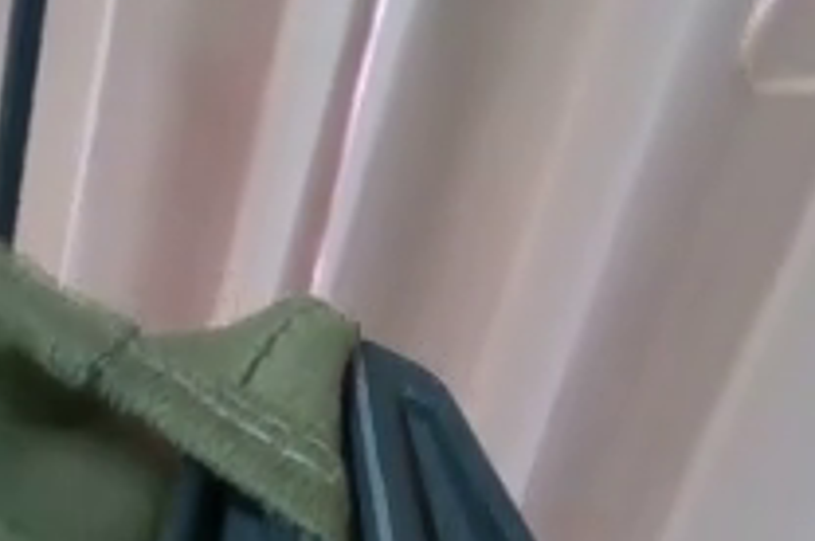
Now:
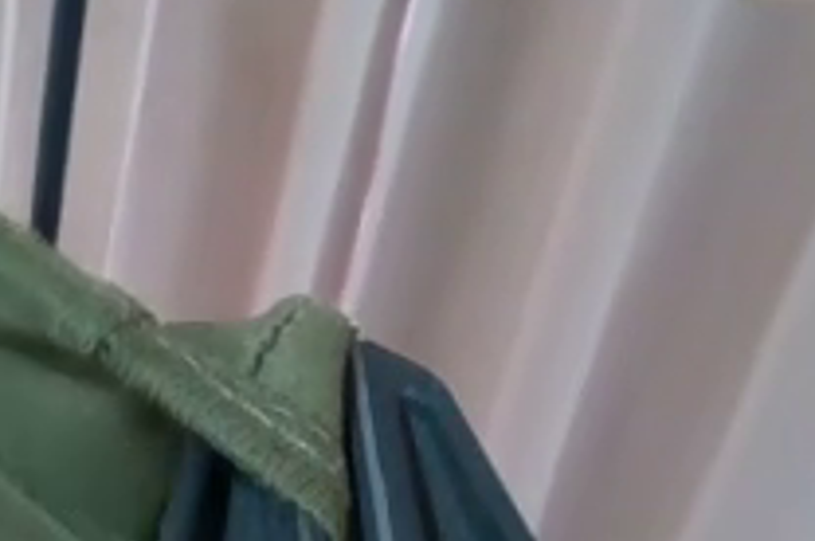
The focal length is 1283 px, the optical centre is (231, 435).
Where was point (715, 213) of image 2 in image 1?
[676, 272]
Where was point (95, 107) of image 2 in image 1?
[45, 148]
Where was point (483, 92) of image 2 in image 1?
[443, 145]
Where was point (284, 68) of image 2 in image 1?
[239, 115]
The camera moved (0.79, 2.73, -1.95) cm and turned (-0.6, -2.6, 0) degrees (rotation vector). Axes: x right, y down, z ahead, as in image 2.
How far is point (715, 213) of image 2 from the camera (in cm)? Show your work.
Match in image 1: (676, 272)
Lens distortion: small
With the camera's turn undone = (676, 272) rotated by (0.6, 2.6, 0) degrees = (743, 255)
Shift in y = 255 - 213 = 42 px
Pixels from centre = 255 - 435 = -180 px
Depth = (focal length · move down - pixels from centre · move ahead) / shift = (1283 · 2.73 - (-180) · (-1.95)) / 42 = (3502.59 - 351) / 42 = 3151.59 / 42 = 75.0 cm
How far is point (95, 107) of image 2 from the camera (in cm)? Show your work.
Match in image 1: (45, 148)
Lens distortion: small
With the camera's turn undone = (45, 148) rotated by (0.6, 2.6, 0) degrees = (104, 135)
Shift in y = 135 - 107 = 28 px
Pixels from centre = 135 - 435 = -300 px
Depth = (focal length · move down - pixels from centre · move ahead) / shift = (1283 · 2.73 - (-300) · (-1.95)) / 28 = (3502.59 - 585) / 28 = 2917.59 / 28 = 104.2 cm
